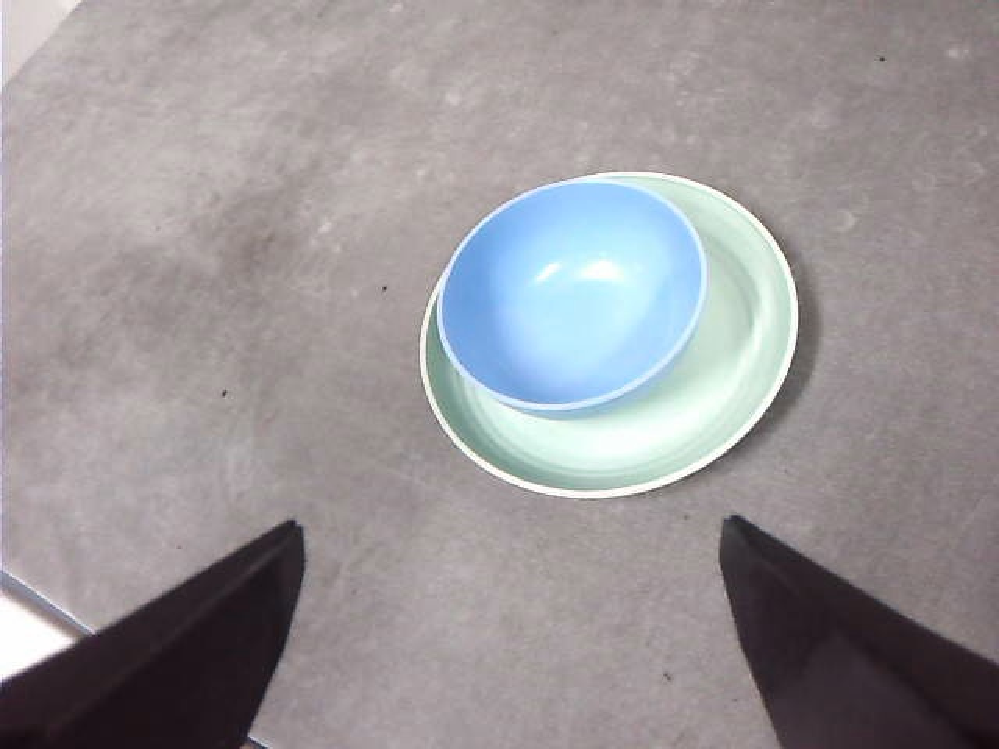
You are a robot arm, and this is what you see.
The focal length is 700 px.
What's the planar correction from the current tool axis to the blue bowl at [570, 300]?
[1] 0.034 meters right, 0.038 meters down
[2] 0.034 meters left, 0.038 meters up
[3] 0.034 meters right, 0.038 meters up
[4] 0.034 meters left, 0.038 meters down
[1]
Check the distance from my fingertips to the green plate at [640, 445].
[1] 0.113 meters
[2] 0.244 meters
[2]
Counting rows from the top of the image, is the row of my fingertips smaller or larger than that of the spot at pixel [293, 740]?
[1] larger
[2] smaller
[2]
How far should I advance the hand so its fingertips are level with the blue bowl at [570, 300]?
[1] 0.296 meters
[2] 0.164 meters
[1]
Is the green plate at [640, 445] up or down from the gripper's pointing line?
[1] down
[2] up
[1]
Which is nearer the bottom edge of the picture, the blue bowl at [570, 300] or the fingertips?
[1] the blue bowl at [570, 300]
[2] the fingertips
[2]
